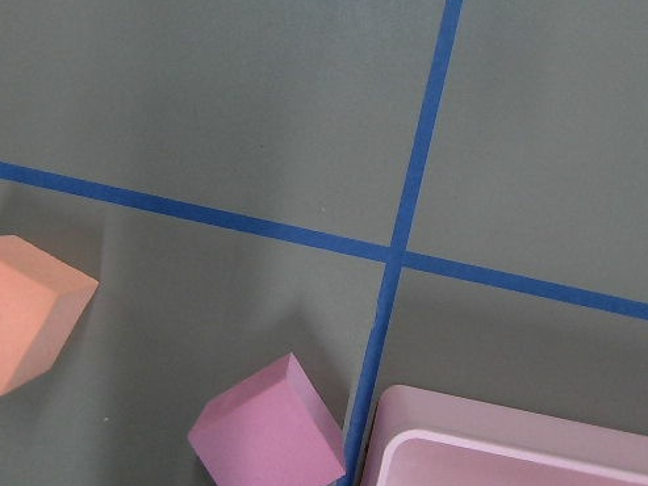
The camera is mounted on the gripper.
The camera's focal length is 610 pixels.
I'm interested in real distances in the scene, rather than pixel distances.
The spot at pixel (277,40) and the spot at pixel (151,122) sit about 0.091 m from each other.
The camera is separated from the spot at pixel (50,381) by 0.376 m.
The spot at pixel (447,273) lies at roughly 0.372 m from the camera.
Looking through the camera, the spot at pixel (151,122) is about 0.365 m away.
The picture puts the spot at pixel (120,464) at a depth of 0.380 m.
